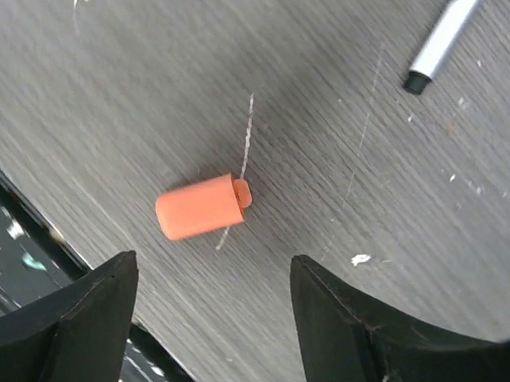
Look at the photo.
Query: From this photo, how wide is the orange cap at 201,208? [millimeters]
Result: about 23 mm
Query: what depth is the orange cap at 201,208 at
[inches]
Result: about 7.3 in
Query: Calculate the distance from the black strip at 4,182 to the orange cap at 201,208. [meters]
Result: about 0.115 m
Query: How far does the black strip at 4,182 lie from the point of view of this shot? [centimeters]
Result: about 21.7 cm
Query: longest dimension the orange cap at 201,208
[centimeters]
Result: about 4.8 cm
